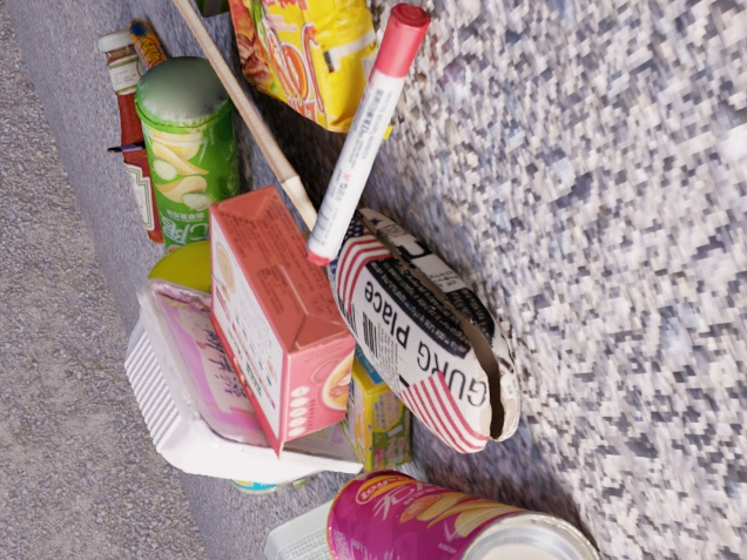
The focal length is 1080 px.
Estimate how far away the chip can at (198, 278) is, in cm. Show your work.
Edges: (178, 245), (247, 493)
Physical size across the line of sight: about 20.5 cm
Size in the image = sqrt((247 - 178)^2 + (493 - 245)^2) = 257 px
Distance = focal length * physical size / size in the image = 1080 * 20.5 / 257 = 86.1 cm
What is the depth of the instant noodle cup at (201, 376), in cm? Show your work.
Edges: (145, 281), (333, 472)
Physical size across the line of sight: about 18.3 cm
Size in the image = sqrt((333 - 145)^2 + (472 - 281)^2) = 268 px
Distance = focal length * physical size / size in the image = 1080 * 18.3 / 268 = 73.7 cm
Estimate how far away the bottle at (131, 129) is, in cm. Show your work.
Edges: (126, 29), (150, 240)
Physical size across the line of sight: about 20.4 cm
Size in the image = sqrt((150 - 126)^2 + (240 - 29)^2) = 212 px
Distance = focal length * physical size / size in the image = 1080 * 20.4 / 212 = 103.9 cm
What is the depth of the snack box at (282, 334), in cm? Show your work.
Edges: (221, 201), (329, 426)
Physical size across the line of sight: about 14.9 cm
Size in the image = sqrt((329 - 221)^2 + (426 - 201)^2) = 250 px
Distance = focal length * physical size / size in the image = 1080 * 14.9 / 250 = 64.4 cm
